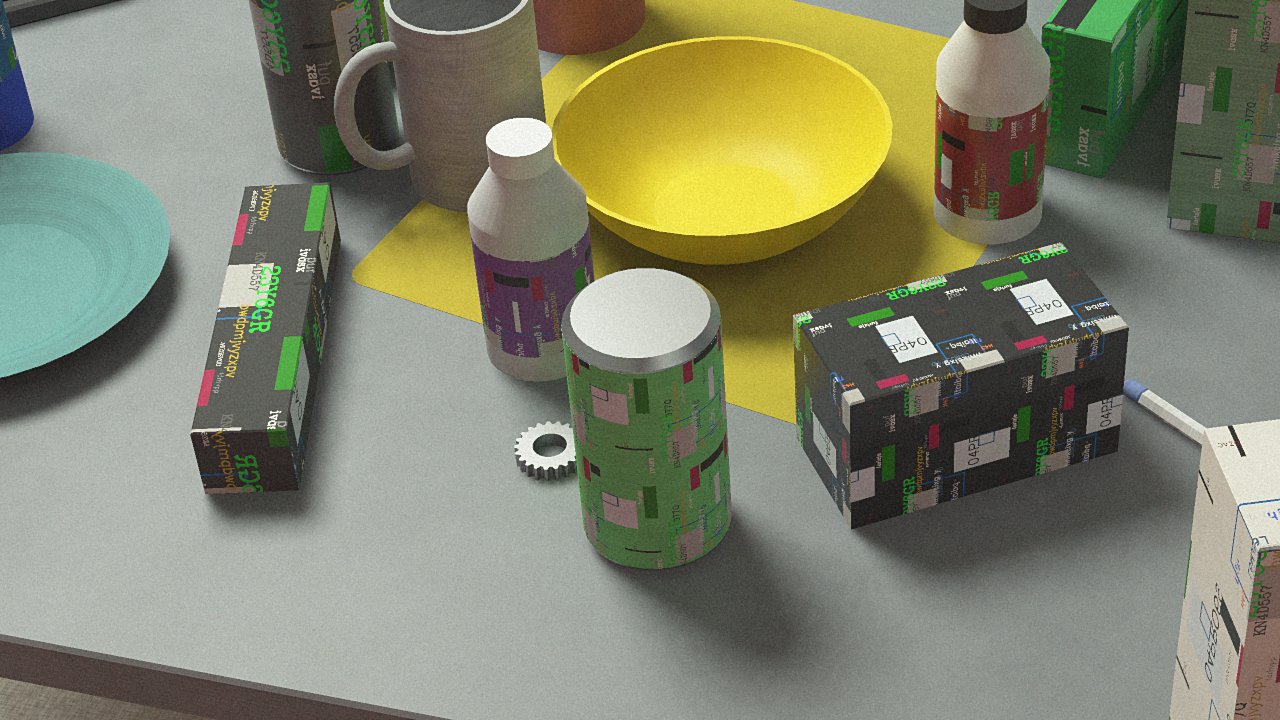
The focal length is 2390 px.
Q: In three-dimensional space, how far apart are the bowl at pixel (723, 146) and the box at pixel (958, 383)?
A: Approx. 291 mm
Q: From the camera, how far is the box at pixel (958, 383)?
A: Approx. 1019 mm
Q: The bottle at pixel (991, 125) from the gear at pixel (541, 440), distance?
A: Approx. 266 mm
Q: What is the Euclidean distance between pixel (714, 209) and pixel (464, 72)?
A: Approx. 147 mm
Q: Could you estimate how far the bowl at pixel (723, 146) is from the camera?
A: Approx. 1266 mm
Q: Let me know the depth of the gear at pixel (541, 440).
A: Approx. 1105 mm
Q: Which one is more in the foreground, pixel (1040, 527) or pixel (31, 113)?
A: Pixel (1040, 527)
